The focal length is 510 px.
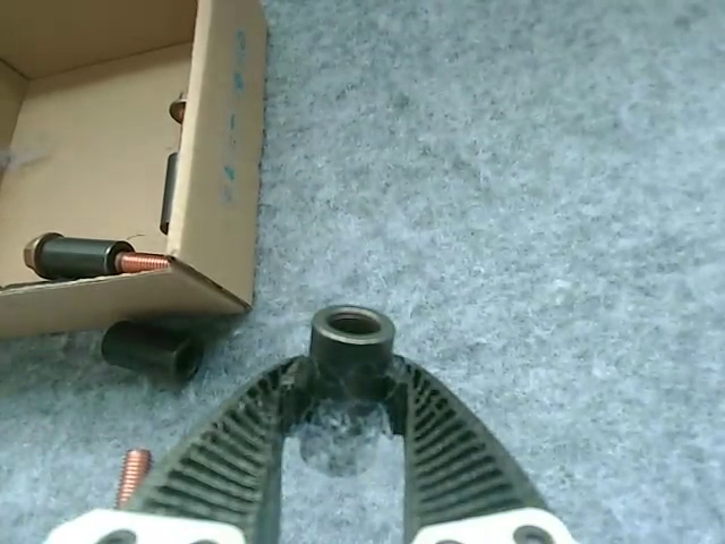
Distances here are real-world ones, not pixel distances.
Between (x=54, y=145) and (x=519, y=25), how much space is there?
23.3 cm

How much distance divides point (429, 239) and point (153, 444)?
5.15 inches

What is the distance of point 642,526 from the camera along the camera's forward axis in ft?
0.486

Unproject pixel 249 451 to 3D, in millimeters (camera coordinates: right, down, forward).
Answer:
(-22, 31, 89)

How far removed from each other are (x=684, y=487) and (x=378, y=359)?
11.0 cm

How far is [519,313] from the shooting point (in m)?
0.177

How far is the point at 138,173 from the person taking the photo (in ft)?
0.795

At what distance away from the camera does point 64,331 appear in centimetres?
22.1

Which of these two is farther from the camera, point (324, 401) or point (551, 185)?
point (551, 185)

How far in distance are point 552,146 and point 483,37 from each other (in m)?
0.063

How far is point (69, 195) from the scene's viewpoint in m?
0.248

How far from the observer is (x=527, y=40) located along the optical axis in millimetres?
215

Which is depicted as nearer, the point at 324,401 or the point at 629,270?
the point at 324,401

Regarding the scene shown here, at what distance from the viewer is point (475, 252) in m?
0.189

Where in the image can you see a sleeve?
[354, 331]

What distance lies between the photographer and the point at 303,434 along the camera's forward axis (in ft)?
0.358

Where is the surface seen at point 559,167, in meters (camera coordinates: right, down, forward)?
(0.069, -0.039, 0.192)

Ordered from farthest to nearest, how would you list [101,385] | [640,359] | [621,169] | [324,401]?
[101,385] > [621,169] > [640,359] > [324,401]
